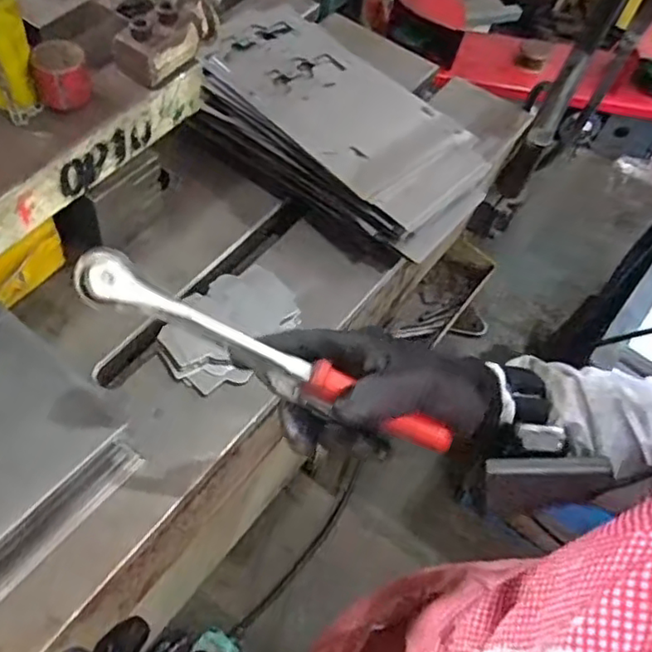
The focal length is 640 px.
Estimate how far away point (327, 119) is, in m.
0.626
